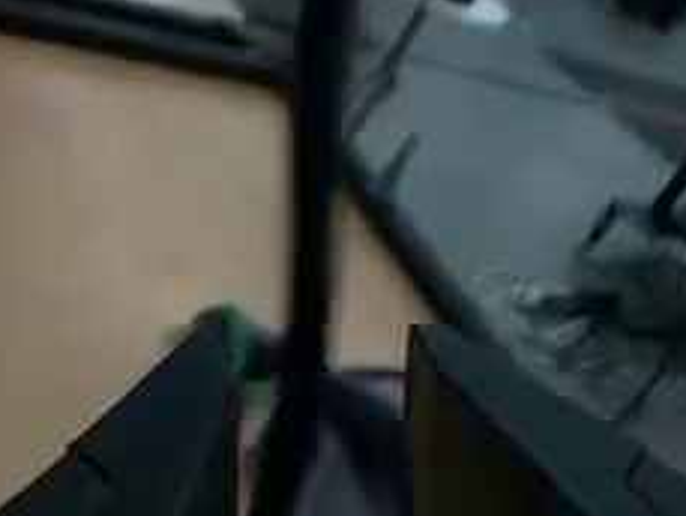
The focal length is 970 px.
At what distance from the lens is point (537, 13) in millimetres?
5149

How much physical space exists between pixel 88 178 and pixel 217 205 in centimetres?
9.2

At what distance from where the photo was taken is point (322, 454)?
1.461 feet

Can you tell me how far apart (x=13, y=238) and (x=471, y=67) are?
3596mm

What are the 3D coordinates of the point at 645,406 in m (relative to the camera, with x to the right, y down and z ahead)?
(0.708, 0.348, 2.430)

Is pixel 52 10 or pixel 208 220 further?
pixel 52 10

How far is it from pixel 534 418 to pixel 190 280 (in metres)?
0.491

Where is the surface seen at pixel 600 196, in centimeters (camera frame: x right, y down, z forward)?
(87.5, -21.8, 346.7)

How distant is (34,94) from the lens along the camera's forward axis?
2.094 feet

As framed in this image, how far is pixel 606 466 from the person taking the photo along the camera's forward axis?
0.246 feet

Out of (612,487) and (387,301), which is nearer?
(612,487)

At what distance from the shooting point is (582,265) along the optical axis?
293.4 cm

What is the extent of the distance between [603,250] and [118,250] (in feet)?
8.922

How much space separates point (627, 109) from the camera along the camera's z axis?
4.508 m

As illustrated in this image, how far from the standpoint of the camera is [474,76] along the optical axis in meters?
3.911

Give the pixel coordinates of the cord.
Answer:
[310, 103]

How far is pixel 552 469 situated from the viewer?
7.4 cm

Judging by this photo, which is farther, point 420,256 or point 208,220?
point 420,256
